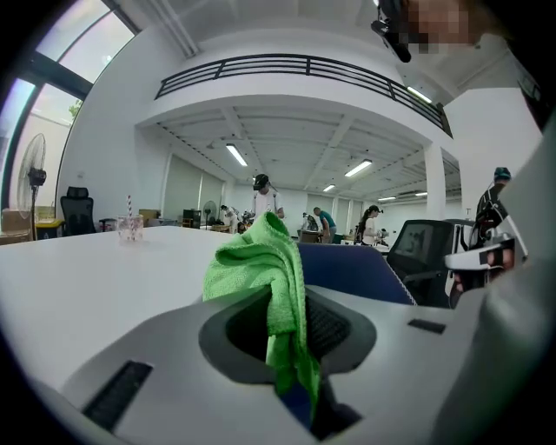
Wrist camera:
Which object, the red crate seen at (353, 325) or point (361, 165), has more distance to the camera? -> I'd need a view that shows the red crate, and this one doesn't.
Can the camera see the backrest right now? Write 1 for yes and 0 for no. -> 1
